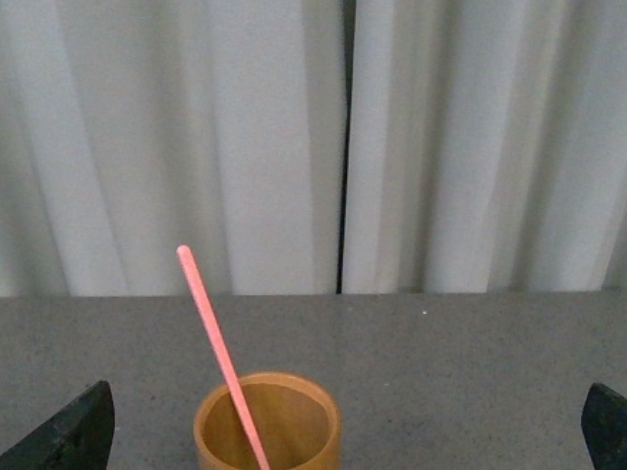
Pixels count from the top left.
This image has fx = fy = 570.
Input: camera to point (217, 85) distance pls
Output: around 55.7cm
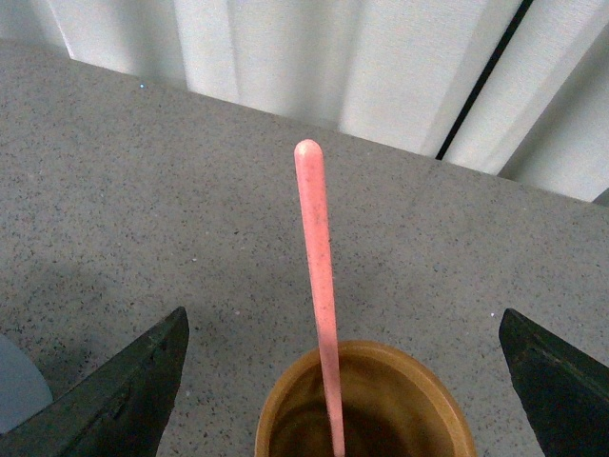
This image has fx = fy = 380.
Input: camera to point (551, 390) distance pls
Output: around 8.1cm
